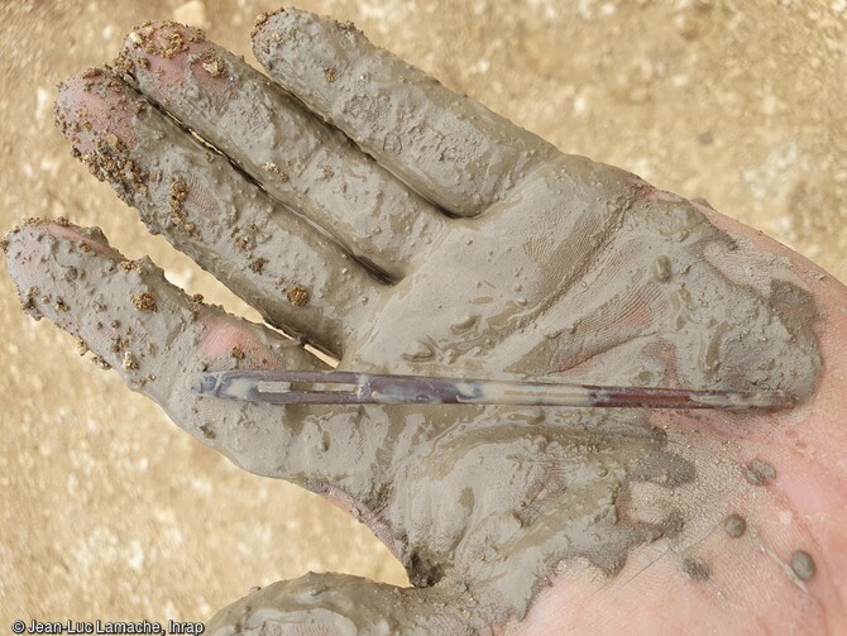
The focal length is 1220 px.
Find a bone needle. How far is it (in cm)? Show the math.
Position in the image: (462, 391)
Edges: (188, 381), (790, 401)
Size in pixels = √((790 − 188)² + (401 − 381)²) = 602 px
Actual size ≈ 12.4 cm
Distance from the camera = focal length × actual size / size in pixels = 1220 × 12.4 / 602 = 25.1 cm
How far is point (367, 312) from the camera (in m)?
0.273
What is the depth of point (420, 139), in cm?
27.3
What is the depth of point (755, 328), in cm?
25.5
